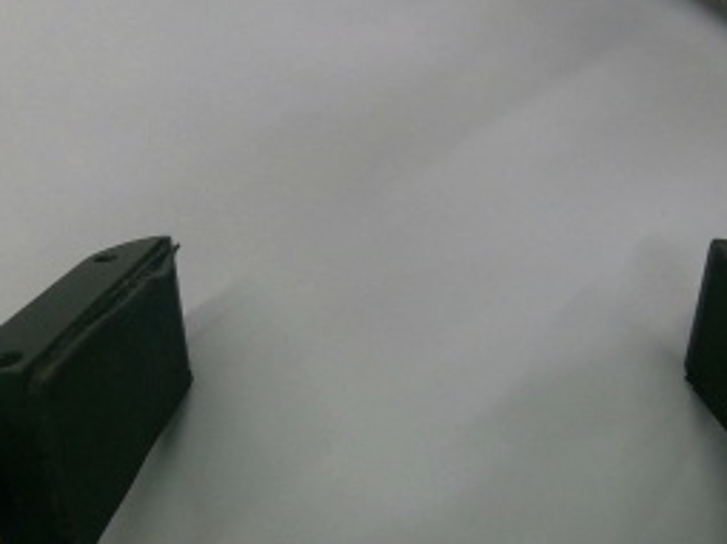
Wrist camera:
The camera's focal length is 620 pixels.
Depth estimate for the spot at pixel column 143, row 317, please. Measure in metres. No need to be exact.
roughly 0.08 metres
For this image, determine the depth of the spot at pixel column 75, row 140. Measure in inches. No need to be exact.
roughly 5 inches
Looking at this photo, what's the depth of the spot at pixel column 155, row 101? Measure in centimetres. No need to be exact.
roughly 13 centimetres
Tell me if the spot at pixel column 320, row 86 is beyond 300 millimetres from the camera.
no
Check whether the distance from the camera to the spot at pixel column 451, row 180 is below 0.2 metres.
yes
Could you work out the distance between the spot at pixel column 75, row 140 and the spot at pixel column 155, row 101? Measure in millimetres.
roughly 20 millimetres
